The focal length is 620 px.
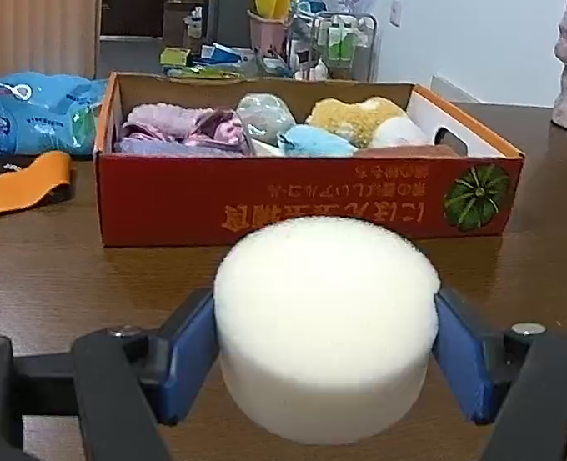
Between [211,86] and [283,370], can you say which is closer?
[283,370]

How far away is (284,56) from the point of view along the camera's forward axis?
8.765 ft

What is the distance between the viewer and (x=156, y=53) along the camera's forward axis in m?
4.176

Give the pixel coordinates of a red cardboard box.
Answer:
(308, 199)

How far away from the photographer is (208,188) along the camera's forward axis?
418mm

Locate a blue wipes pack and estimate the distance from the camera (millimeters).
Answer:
(37, 116), 544 millimeters

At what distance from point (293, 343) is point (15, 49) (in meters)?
0.603

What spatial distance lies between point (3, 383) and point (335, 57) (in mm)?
2169

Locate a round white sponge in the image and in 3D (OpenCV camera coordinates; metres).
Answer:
(324,328), at (0.008, 0.020, 0.124)

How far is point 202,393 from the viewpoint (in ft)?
1.014

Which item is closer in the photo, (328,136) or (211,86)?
(328,136)

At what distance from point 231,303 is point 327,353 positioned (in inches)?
0.91

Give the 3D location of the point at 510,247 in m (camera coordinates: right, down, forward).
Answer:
(0.181, 0.016, 0.477)

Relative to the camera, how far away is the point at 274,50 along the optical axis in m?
2.806

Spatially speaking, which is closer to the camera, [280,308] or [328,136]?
[280,308]

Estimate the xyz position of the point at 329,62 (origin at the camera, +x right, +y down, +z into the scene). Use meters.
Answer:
(0.163, -0.602, 2.171)

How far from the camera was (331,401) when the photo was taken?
0.120 meters

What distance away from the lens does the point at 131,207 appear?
415 mm

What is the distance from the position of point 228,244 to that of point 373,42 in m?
1.977

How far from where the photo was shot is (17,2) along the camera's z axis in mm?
584
